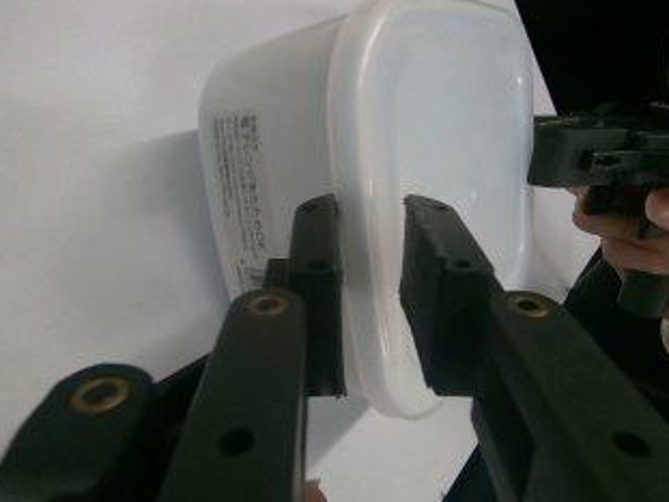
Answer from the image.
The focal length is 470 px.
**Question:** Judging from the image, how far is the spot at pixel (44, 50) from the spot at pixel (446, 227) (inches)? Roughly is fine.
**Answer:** 5

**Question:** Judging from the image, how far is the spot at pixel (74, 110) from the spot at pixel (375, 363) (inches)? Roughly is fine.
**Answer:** 5

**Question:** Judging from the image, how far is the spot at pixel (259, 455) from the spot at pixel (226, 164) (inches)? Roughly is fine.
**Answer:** 5

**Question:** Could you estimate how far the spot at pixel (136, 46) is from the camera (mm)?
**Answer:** 162

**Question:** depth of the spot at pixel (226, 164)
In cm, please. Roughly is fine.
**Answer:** 15

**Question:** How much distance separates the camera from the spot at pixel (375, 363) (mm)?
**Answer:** 119

